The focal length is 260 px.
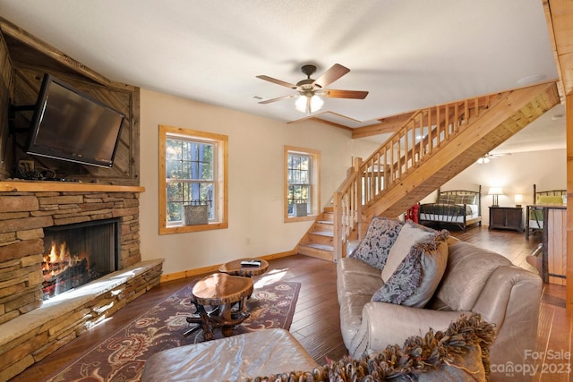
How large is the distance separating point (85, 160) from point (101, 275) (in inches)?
49.7

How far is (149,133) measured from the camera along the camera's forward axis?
3463mm

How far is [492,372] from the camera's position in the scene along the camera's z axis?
1.28m

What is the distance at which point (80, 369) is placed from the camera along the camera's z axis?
1802mm

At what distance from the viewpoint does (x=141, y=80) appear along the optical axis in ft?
10.3

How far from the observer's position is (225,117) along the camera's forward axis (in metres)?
4.16

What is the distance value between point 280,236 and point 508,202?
7.85 metres

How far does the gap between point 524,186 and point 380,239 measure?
27.2 ft

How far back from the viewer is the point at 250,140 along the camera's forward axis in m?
4.48

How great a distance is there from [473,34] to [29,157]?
4.10 meters

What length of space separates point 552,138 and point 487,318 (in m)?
7.33

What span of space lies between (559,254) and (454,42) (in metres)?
3.12

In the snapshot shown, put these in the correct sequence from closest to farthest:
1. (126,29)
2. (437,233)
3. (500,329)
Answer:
(500,329) → (437,233) → (126,29)

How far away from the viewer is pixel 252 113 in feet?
14.5

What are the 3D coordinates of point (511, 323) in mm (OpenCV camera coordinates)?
(1049, 617, 1221)

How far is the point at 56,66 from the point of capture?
8.76ft

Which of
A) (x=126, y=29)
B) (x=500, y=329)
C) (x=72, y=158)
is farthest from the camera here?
(x=72, y=158)

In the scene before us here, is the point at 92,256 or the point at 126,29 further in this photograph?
the point at 92,256

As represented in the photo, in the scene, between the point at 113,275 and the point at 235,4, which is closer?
the point at 235,4

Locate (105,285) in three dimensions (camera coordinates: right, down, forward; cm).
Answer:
(-175, 92, 253)

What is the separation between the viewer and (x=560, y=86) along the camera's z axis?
2.83 metres

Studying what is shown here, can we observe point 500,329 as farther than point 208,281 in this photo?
No

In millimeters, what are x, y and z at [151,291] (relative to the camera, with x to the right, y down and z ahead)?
(-1645, 1224, 3199)
